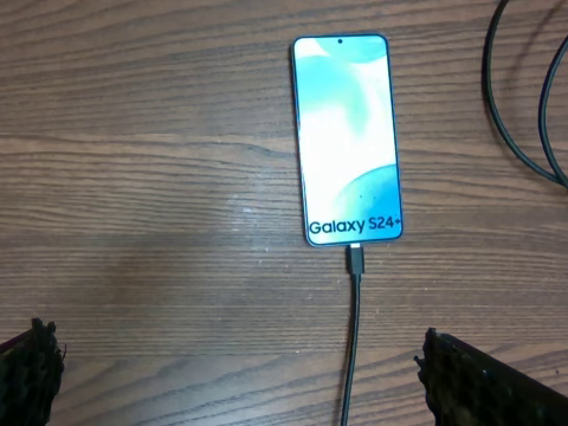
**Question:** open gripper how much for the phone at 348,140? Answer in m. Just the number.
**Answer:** 0.075

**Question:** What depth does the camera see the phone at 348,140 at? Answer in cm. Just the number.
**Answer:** 28.9

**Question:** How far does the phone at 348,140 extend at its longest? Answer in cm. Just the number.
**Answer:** 15.6

